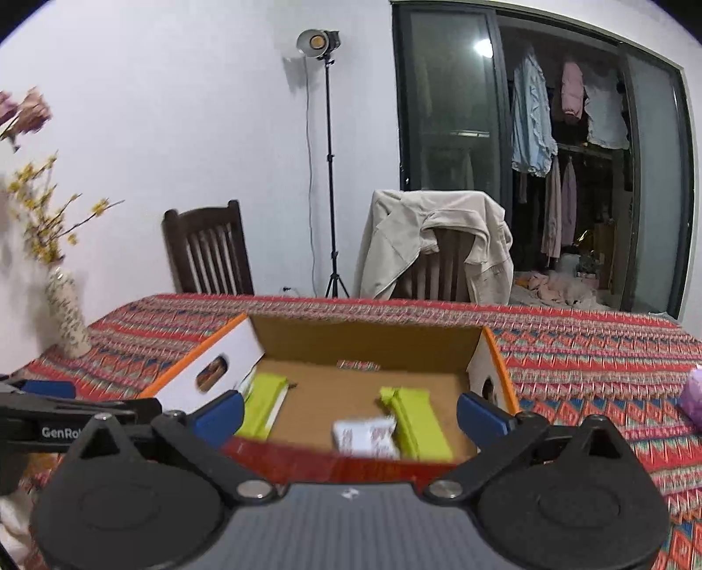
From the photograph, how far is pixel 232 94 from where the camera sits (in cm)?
104.4

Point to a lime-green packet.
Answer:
[263, 406]

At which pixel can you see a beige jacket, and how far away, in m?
(399, 237), 1.143 m

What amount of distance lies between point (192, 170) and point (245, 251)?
0.39 meters

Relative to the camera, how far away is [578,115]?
168.4 centimetres

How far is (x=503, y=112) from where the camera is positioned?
5.061 feet

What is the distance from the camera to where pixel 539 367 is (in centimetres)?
40.9

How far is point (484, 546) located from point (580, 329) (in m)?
0.63

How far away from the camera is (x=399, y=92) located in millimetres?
1599

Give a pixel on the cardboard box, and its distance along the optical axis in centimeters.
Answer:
[373,340], 42.0 centimeters

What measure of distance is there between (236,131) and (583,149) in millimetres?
3032

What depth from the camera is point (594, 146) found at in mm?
2191

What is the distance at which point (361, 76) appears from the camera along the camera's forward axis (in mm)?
1532

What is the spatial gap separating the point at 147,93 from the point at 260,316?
2.743 ft

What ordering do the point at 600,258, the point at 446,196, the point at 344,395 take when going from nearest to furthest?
1. the point at 344,395
2. the point at 446,196
3. the point at 600,258

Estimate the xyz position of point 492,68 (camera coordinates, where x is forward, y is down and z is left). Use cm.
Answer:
(144.7, -154.5, -87.1)

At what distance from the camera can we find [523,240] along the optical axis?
294.7cm

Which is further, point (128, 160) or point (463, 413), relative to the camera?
point (128, 160)

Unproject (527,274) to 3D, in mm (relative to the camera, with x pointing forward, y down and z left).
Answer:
(3086, -448, -1856)

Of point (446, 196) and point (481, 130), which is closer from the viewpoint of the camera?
point (446, 196)
